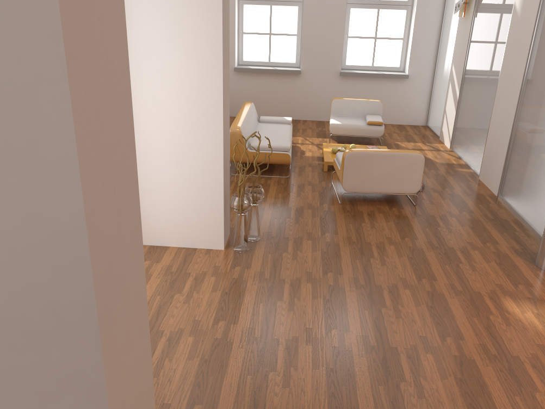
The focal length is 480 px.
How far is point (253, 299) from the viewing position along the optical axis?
3745mm

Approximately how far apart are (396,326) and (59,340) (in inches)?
96.0

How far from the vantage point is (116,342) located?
6.17ft

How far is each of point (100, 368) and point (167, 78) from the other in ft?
8.95

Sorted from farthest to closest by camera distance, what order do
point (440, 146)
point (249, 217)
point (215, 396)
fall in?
point (440, 146) > point (249, 217) > point (215, 396)

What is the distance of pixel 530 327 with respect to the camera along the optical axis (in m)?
3.52

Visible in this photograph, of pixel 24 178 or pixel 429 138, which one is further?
pixel 429 138

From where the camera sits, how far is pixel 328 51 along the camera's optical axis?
30.9ft

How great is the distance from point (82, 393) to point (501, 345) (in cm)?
274

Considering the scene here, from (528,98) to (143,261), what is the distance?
4.94 meters

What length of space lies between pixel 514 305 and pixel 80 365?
3.30 m

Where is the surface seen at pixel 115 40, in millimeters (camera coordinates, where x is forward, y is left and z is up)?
(1703, 556, 579)

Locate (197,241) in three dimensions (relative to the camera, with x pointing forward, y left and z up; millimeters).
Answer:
(4488, 696, -347)

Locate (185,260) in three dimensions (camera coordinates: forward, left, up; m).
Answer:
(4.29, 0.77, -0.50)

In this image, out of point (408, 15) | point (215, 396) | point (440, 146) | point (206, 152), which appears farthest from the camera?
point (408, 15)

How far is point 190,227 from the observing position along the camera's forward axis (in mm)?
4440

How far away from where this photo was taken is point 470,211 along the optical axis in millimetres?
5583

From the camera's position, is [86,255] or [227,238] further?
[227,238]

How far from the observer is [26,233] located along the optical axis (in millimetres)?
1586

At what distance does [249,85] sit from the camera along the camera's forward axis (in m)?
9.79

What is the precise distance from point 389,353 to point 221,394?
1.15m

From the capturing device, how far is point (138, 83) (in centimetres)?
398

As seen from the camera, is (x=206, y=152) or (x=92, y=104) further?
(x=206, y=152)
